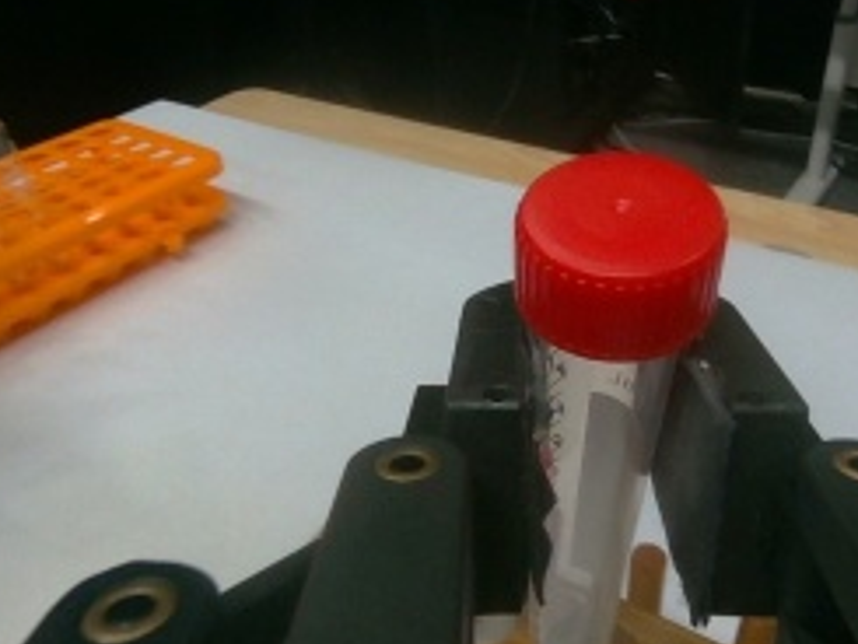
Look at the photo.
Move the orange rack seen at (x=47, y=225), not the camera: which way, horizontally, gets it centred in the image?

right

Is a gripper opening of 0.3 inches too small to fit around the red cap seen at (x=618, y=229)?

yep

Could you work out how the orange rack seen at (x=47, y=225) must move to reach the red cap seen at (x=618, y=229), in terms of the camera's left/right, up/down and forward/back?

right by 10.2 inches; down by 1.4 inches; back by 13.0 inches

